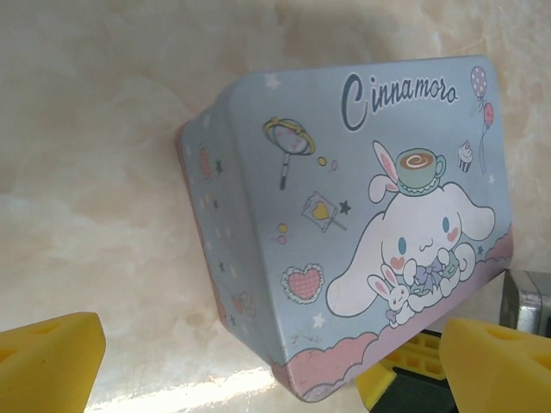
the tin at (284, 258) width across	0.128 m
